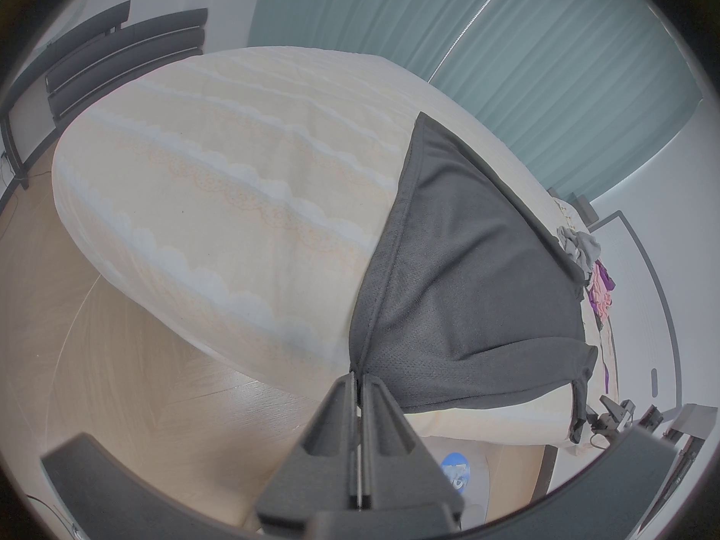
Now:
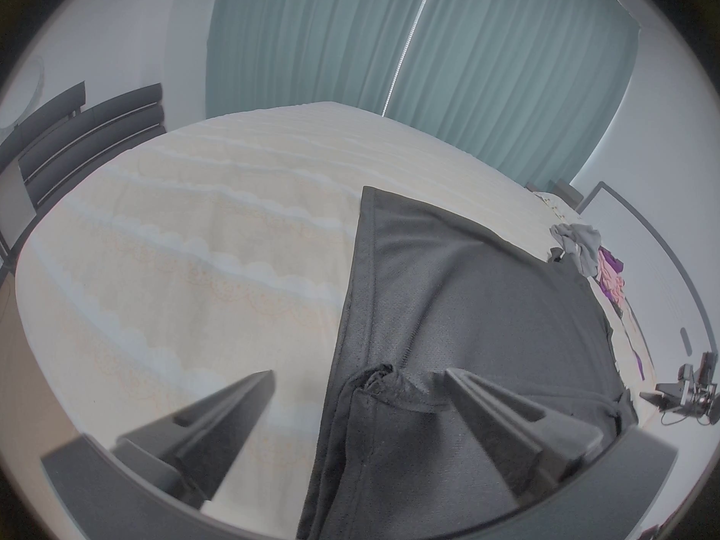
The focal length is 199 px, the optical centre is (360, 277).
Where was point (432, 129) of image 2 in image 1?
[473, 109]
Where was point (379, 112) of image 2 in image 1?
[425, 78]
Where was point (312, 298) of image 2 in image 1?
[383, 184]
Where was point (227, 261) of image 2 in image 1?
[322, 145]
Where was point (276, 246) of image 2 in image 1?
[357, 147]
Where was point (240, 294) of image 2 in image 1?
[334, 166]
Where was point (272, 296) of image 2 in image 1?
[357, 174]
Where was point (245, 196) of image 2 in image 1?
[329, 110]
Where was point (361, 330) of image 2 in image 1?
[416, 210]
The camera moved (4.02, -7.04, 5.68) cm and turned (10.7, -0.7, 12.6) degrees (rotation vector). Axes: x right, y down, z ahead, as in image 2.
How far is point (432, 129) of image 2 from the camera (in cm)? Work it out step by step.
Same point in image 1: (473, 109)
Lens distortion: too large to triangulate
Estimated depth ≈ 118.5 cm
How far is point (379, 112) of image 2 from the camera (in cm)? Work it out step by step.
Same point in image 1: (425, 78)
Lens distortion: too large to triangulate
Estimated depth ≈ 117.7 cm
